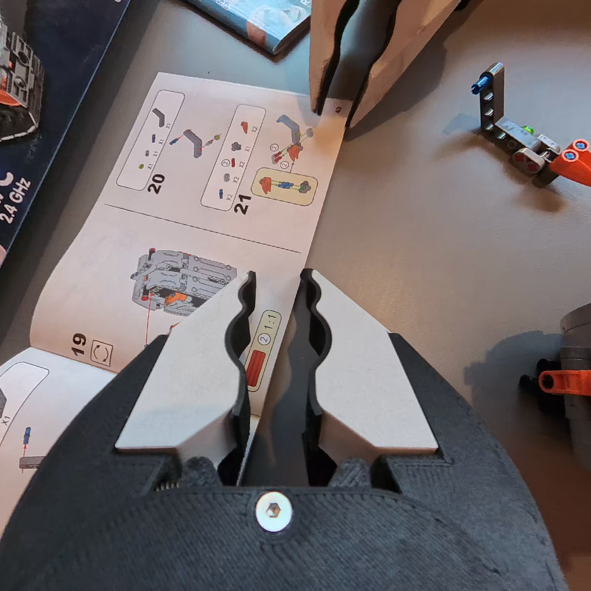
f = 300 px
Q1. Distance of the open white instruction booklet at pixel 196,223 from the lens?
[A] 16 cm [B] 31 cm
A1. A

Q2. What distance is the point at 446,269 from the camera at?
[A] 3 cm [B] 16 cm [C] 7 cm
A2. B

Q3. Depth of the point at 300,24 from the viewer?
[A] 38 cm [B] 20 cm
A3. B

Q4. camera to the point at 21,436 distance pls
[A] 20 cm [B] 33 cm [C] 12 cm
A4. C

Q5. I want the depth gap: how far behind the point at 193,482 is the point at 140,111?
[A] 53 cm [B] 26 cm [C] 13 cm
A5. C

